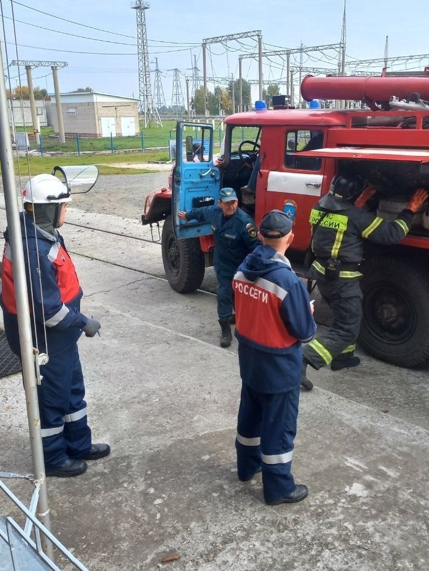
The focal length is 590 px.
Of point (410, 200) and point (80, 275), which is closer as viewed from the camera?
point (410, 200)

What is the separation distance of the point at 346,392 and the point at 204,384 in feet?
3.86

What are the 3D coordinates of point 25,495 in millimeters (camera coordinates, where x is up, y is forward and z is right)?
(-1231, 3525, -1108)

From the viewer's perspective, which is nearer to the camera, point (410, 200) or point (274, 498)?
point (274, 498)

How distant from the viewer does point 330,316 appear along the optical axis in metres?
6.65

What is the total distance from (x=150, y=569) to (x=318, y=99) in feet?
16.0

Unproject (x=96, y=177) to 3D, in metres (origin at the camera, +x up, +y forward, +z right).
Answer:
(0.59, 3.28, -0.64)

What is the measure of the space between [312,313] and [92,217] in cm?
1109

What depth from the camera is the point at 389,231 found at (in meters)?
4.76

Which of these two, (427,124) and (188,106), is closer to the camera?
(427,124)

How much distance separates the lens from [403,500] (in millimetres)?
3352

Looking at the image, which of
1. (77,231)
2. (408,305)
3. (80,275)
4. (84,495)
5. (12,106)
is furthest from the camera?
(77,231)

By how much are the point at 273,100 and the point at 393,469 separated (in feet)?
17.0

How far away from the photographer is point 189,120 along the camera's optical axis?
7.27 m

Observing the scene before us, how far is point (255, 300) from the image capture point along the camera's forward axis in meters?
3.18

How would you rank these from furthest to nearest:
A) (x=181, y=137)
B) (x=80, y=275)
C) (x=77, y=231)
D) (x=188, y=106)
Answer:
(x=188, y=106) > (x=77, y=231) > (x=80, y=275) > (x=181, y=137)

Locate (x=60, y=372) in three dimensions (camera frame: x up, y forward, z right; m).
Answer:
(-0.50, 3.48, -0.89)

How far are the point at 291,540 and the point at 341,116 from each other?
4.06 m

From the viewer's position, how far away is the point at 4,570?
230 cm

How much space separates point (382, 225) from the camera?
15.8 ft

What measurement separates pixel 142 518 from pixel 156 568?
0.40 m

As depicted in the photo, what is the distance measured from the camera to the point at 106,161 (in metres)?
28.1

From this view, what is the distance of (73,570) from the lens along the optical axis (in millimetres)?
2951
